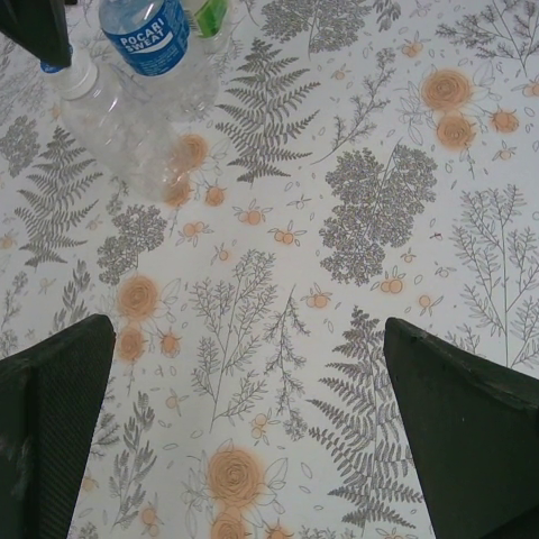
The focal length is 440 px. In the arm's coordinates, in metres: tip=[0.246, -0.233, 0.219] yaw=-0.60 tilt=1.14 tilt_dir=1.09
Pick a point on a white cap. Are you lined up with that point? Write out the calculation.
White cap: pixel (73, 81)
Going straight down, the gripper lands at: (319, 360)
Gap right in the picture ≈ -0.132 m
Gap up in the picture ≈ 0.169 m
Picture right, in the arm's axes = (cos(yaw), sin(yaw)) = (cos(-0.60), sin(-0.60)) = (0.825, -0.565)
Picture up, in the arm's axes = (-sin(yaw), cos(yaw)) = (0.565, 0.825)
Move = gap right × picture right + gap up × picture up = -0.132 × (0.825, -0.565) + 0.169 × (0.565, 0.825) = (-0.013, 0.214) m
Target = tip + move = (0.246, -0.233) + (-0.013, 0.214) = (0.233, -0.019) m
Distance to move = √((-0.013)² + 0.214²) = 0.214 m
Lined up (within 0.02 m)? 0.214 ≥ 0.02, so no
